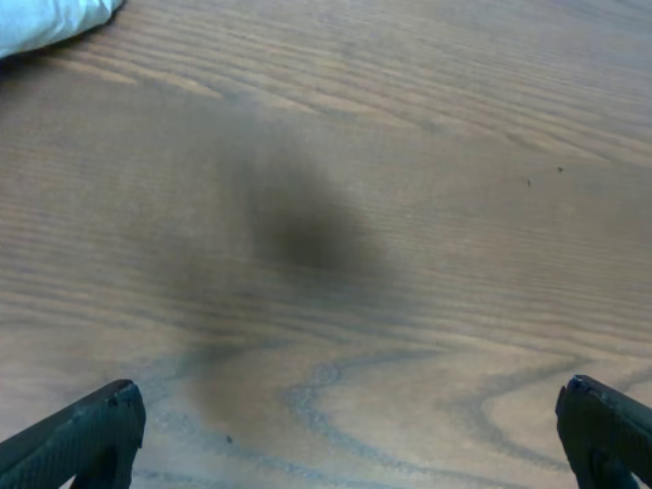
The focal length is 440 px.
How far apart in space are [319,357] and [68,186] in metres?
0.20

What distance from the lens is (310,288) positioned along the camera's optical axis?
295 millimetres

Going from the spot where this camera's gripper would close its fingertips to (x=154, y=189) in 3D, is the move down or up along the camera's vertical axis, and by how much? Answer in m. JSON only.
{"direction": "up", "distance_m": 0.071}

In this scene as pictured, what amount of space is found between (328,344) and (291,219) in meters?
0.09

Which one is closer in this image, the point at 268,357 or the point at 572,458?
the point at 572,458

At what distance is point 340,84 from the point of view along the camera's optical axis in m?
0.37

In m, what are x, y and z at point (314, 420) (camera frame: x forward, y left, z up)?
(0.264, 0.007, -0.105)

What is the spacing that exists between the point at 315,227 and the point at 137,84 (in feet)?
0.56

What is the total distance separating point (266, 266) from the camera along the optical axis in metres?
0.30

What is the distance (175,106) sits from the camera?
332 mm

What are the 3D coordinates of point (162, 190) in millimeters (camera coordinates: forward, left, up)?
(305, 110, 36)

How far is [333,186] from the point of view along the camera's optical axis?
1.074ft

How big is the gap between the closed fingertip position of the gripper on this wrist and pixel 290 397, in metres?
0.18

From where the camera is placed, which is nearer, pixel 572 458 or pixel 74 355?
pixel 572 458

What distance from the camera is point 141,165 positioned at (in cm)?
30.9

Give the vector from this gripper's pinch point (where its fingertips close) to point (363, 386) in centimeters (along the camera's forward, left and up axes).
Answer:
(18.1, -1.9, -5.5)

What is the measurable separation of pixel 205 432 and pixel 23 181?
0.20 m

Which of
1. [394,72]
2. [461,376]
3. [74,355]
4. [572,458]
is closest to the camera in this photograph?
[572,458]

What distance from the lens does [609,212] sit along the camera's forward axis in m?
0.36

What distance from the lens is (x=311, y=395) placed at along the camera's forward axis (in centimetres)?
26.9

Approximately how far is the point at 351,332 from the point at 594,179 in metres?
0.26

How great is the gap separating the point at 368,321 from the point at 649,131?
0.35 m

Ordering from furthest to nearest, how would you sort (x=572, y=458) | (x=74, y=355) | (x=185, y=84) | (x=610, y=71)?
1. (x=610, y=71)
2. (x=185, y=84)
3. (x=74, y=355)
4. (x=572, y=458)

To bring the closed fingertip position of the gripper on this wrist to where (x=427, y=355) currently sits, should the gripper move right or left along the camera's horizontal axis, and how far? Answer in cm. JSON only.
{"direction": "right", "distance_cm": 6.3}

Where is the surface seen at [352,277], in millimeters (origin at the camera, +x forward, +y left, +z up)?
(302, -18, -23)

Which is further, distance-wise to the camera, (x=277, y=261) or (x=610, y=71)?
(x=610, y=71)

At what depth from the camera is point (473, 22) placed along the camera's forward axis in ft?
1.39
